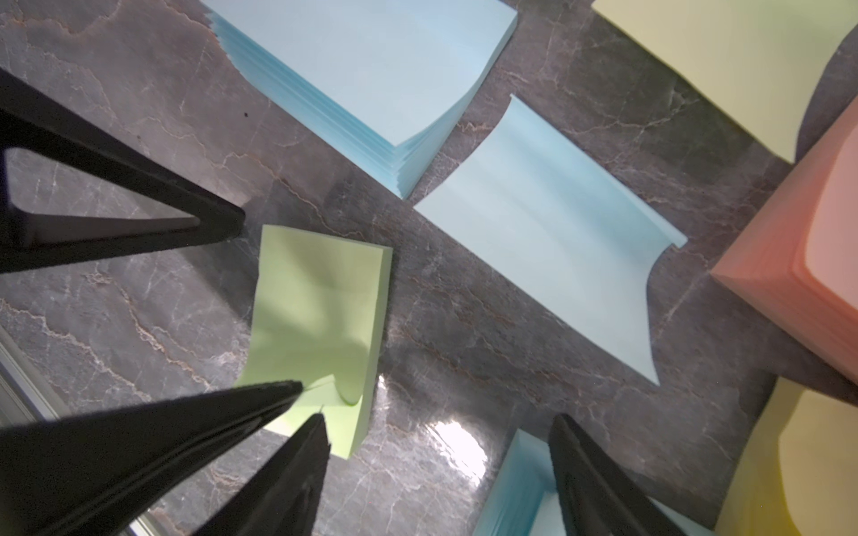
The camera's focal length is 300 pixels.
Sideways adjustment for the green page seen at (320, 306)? 0.047 metres to the left.
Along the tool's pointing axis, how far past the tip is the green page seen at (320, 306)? 0.036 metres.
